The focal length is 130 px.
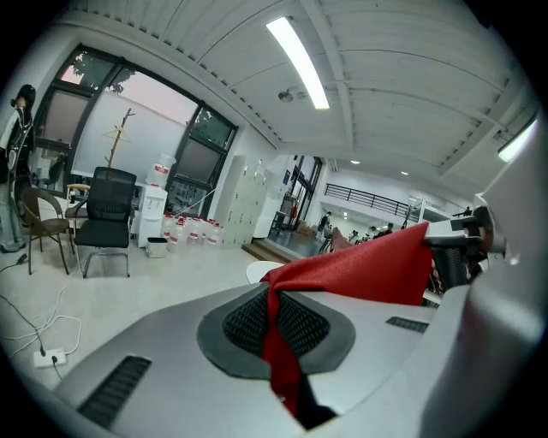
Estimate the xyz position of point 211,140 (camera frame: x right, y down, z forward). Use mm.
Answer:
(-1156, -1575, 2185)

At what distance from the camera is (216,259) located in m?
1.916

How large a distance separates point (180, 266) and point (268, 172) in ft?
7.647

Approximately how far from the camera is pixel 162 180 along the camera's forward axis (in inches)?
54.19

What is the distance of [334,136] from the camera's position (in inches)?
86.66

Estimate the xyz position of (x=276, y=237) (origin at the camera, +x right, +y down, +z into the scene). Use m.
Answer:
(0.175, 0.486, 3.711)

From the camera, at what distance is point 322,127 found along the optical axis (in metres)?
2.073

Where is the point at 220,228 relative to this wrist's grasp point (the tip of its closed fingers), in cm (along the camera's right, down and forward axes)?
(-85.1, 8.7, 201.7)

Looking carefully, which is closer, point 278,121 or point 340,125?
point 340,125

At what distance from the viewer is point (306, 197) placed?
19.677ft

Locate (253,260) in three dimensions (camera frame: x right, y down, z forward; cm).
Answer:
(-30.5, 75.5, 238.1)

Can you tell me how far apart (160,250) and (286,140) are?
11.469ft

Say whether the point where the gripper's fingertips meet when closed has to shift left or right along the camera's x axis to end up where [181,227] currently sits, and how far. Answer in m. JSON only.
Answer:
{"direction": "left", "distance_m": 1.241}

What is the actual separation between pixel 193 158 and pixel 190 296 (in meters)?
2.254

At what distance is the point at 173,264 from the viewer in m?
1.354

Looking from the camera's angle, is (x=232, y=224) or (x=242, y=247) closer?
(x=232, y=224)

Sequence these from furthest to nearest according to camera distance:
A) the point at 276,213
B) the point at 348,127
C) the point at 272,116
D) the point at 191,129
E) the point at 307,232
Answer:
1. the point at 307,232
2. the point at 276,213
3. the point at 272,116
4. the point at 191,129
5. the point at 348,127

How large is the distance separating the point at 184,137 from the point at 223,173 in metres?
0.991

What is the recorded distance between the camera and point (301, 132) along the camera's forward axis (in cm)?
247.2

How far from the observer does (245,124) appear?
2.346 metres

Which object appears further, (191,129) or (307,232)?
(307,232)

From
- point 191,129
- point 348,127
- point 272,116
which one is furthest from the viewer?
point 272,116

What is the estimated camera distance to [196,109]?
1.700 m

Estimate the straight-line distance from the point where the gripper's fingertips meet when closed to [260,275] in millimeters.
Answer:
687

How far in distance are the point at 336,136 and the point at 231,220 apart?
104.51 inches

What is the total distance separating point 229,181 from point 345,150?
2460 mm

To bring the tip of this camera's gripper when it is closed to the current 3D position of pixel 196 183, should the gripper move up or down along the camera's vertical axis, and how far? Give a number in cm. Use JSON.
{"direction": "up", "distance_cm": 76.8}
